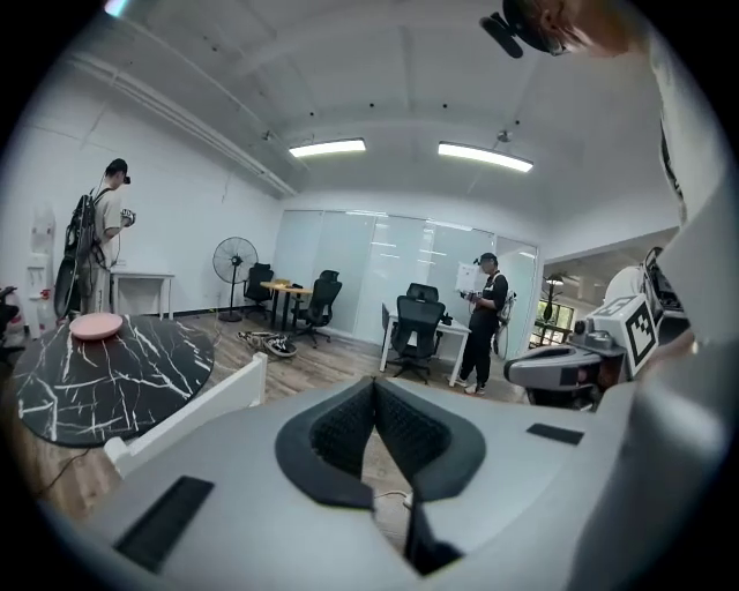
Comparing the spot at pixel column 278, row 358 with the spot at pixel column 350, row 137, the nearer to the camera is the spot at pixel column 278, row 358.
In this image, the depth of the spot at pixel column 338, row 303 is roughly 3.14 meters.
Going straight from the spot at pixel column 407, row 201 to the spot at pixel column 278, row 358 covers 3.12 meters.
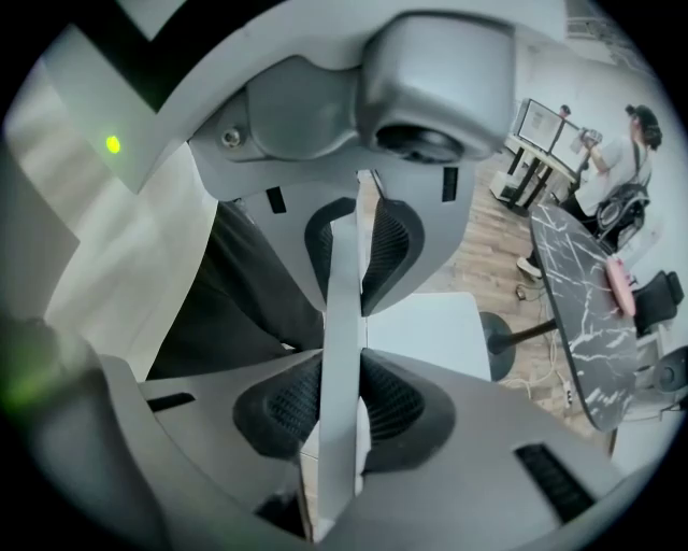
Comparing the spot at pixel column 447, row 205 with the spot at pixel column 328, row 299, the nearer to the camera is the spot at pixel column 447, row 205.
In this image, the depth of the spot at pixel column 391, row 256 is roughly 0.10 meters.
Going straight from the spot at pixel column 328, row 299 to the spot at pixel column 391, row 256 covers 0.05 meters.
